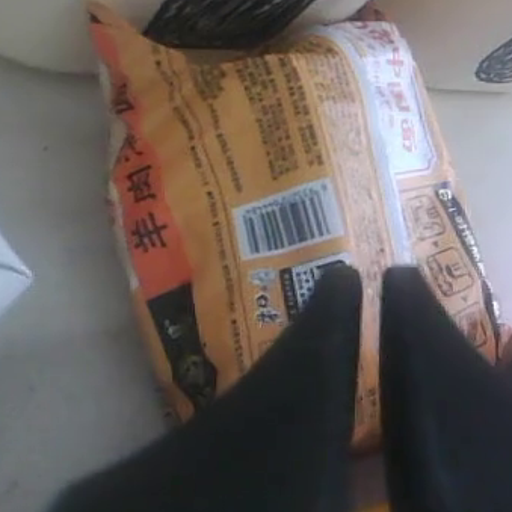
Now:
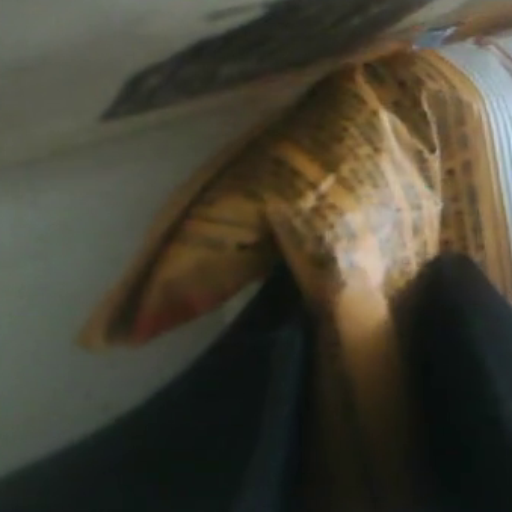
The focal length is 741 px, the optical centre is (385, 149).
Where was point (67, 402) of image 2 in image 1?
[94, 207]
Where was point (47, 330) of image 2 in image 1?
[87, 170]
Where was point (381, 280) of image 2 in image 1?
moved
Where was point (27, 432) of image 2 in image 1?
[71, 215]
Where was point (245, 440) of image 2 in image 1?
on the gripper
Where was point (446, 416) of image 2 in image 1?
on the gripper
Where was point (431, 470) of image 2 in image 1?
on the gripper
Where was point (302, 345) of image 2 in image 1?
on the gripper
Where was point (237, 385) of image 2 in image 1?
on the gripper
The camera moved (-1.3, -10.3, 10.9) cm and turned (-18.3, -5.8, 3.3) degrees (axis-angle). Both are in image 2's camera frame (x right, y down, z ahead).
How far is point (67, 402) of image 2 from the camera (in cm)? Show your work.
Same point in image 1: (94, 207)
Lens distortion: small
Corrected for the turn = (94, 207) rotated by (18.3, 5.8, -3.3) degrees = (169, -17)
Parallax in y = -17 - 402 = -419 px
Pixels from centre = -17 - 149 = -166 px
Depth = (focal length * move down - pixels from centre * move ahead) / parallax = (741 * (-10.3) - (-166) * 10.9) / (-419) = (-7632.3 - (-1809.4)) / (-419) = -5822.9 / (-419) = 13.9 cm
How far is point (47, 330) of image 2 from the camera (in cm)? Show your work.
Same point in image 1: (87, 170)
Lens distortion: small
Corrected for the turn = (87, 170) rotated by (18.3, 5.8, -3.3) degrees = (157, -54)
Parallax in y = -54 - 330 = -384 px
Pixels from centre = -54 - 149 = -203 px
Depth = (focal length * move down - pixels from centre * move ahead) / parallax = (741 * (-10.3) - (-203) * 10.9) / (-384) = (-7632.3 - (-2212.7)) / (-384) = -5419.6 / (-384) = 14.1 cm
